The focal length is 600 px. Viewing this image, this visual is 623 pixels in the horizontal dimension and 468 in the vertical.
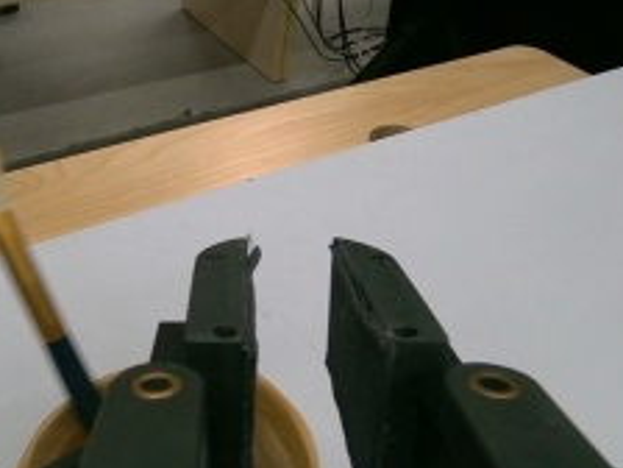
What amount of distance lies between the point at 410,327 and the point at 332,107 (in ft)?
1.39

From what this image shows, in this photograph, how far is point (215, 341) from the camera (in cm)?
7.5

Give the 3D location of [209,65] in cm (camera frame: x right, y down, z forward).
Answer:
(-29.9, -49.0, 174.5)

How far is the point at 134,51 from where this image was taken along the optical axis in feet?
5.71

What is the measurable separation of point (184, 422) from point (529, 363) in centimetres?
26.4

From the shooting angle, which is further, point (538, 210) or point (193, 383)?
point (538, 210)

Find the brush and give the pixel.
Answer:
(18, 268)

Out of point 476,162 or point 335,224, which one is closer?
point 335,224

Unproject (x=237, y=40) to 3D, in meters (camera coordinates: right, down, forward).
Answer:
(-0.224, -0.575, 1.797)

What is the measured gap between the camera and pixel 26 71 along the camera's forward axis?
61.86 inches

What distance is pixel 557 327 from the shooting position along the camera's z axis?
318 millimetres

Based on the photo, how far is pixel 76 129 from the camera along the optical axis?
140.5cm

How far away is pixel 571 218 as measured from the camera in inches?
15.43

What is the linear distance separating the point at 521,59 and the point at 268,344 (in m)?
0.45

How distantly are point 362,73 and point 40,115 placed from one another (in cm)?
80.1

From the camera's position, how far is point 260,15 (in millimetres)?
1667

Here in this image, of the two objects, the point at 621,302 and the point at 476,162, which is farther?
the point at 476,162

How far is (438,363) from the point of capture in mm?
79
